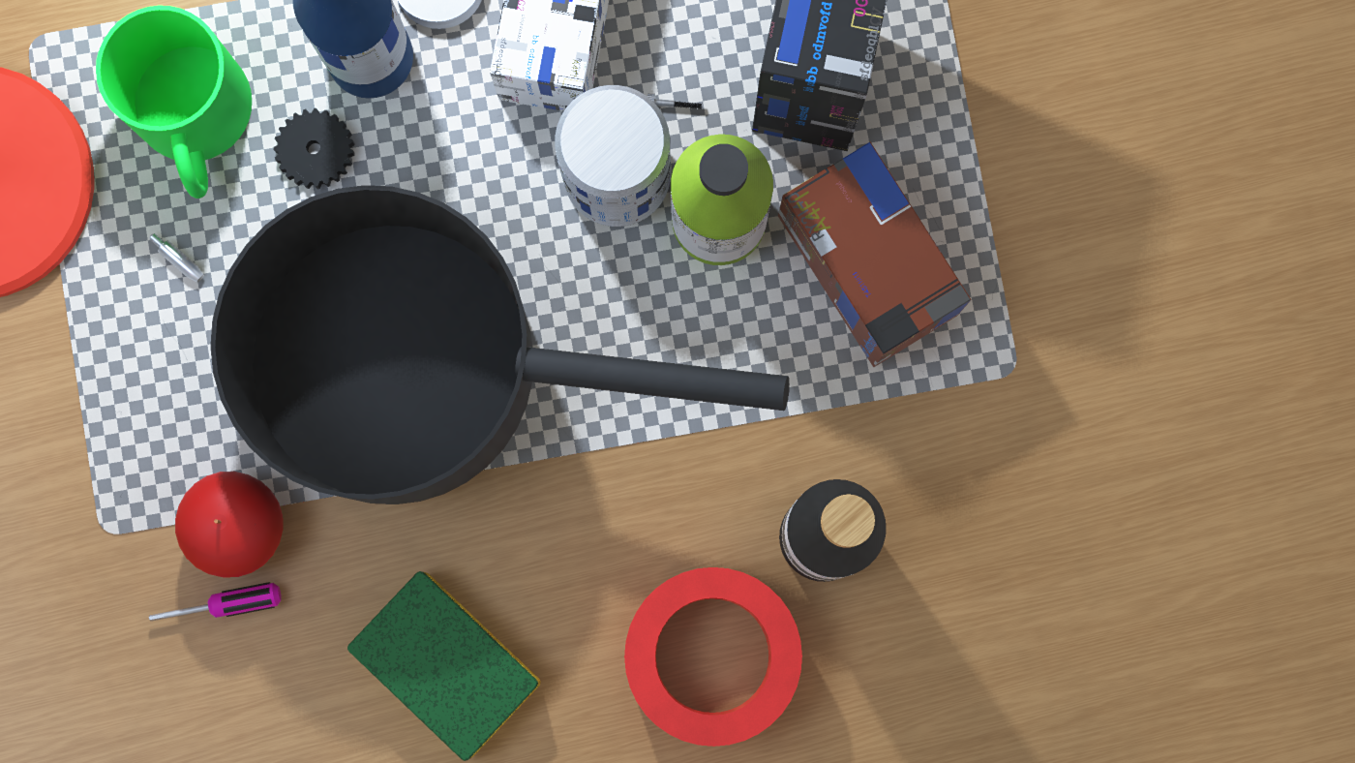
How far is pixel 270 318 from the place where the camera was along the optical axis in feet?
5.042

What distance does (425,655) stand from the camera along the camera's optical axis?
1.483 m

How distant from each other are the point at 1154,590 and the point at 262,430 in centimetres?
60.8

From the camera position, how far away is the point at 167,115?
1553 mm

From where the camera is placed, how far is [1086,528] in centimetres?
152.5

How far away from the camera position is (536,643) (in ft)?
4.979

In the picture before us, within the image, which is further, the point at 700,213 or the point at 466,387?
the point at 466,387

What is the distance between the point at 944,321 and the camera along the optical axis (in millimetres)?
1517

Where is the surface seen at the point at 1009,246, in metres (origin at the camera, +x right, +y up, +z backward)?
(0.228, 0.093, -1.547)

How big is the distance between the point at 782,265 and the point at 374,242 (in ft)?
0.919

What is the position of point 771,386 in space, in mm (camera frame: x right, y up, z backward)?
(58, -3, -1390)

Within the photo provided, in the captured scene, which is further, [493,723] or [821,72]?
[493,723]

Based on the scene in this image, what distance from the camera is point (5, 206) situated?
1532 millimetres

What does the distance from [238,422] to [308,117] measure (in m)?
0.242

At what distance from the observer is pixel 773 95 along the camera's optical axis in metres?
1.440

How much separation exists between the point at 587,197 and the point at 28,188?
0.391m
